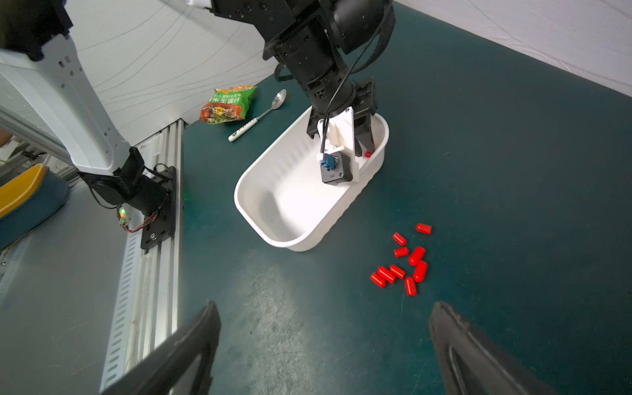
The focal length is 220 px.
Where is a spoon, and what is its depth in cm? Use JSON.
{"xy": [279, 97], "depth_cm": 58.5}
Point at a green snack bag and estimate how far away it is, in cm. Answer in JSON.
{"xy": [227, 107], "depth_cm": 57.7}
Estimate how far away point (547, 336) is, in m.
0.224
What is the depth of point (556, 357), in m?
0.215
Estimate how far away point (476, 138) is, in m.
0.368
